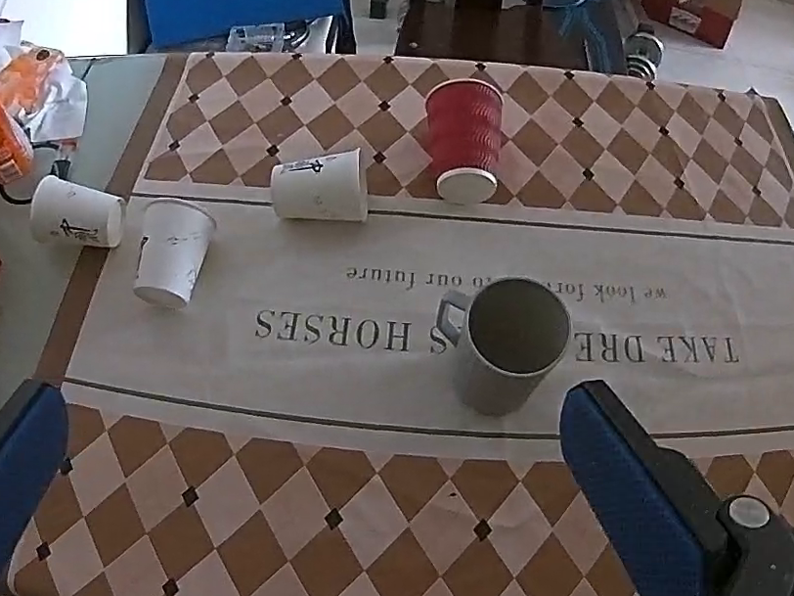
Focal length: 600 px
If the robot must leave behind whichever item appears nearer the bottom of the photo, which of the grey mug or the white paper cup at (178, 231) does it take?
The white paper cup.
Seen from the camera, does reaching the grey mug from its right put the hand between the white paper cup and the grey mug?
No.
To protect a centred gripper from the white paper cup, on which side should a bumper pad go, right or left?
Left.
